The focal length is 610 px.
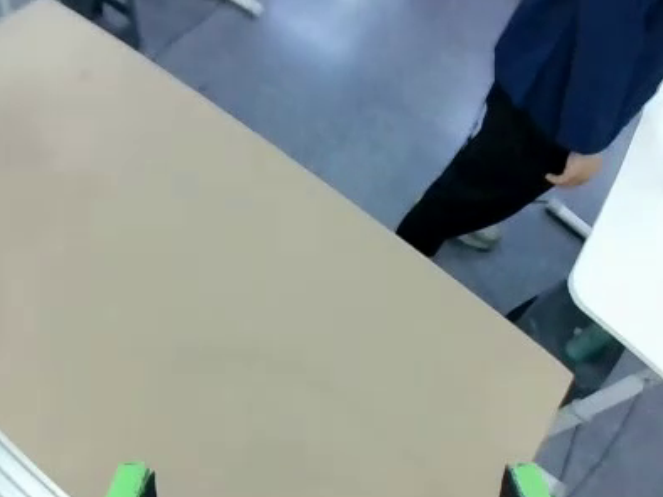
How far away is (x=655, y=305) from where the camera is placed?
102.4 centimetres

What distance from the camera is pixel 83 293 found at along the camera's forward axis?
0.78m

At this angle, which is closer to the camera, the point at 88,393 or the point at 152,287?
the point at 88,393

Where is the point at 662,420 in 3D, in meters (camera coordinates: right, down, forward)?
(1.210, 0.589, 1.931)

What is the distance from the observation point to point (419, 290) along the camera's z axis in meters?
0.91

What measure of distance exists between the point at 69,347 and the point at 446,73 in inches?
86.39

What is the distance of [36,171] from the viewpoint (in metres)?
0.86

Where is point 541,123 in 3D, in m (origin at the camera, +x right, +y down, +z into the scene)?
(0.409, -0.250, 1.138)

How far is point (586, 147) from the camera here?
3.469 ft

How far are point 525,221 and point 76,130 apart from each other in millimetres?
1739

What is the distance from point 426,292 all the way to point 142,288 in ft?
1.36

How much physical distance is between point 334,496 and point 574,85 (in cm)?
78.5

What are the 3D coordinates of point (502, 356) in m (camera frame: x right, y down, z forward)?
(0.258, 0.158, 0.885)

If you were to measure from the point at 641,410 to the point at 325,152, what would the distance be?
146.4cm

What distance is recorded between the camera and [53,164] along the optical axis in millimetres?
875

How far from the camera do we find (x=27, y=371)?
71.2 centimetres

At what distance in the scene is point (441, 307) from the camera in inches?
35.59

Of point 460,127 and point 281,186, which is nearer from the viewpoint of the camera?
point 281,186

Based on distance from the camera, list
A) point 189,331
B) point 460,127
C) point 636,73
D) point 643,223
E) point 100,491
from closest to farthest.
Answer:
point 100,491, point 189,331, point 636,73, point 643,223, point 460,127

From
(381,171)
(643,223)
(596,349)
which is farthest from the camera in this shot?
(381,171)

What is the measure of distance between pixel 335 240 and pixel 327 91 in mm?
1539

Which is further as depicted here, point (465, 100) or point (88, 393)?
point (465, 100)

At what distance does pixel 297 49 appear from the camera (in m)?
2.43
